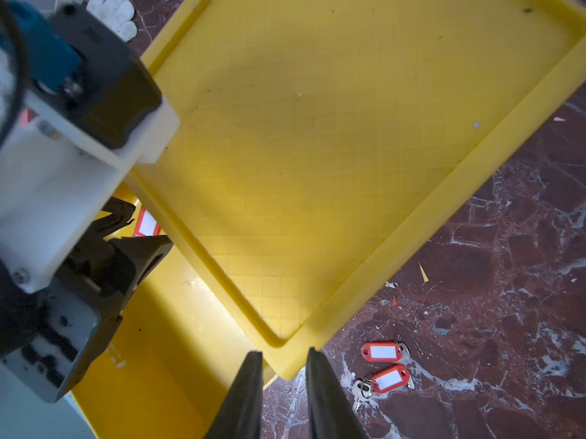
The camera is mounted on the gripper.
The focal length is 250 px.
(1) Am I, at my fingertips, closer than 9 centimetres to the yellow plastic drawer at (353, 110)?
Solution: No
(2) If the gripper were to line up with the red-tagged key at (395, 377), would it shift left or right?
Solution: Right
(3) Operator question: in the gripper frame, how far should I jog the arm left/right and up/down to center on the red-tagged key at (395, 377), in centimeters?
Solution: 14.0 centimetres right, 21.6 centimetres down
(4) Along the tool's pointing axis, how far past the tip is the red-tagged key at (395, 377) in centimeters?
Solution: Roughly 13.5 centimetres
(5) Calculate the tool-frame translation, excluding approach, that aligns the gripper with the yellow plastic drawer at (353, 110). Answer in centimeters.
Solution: 3.5 centimetres right, 7.9 centimetres up
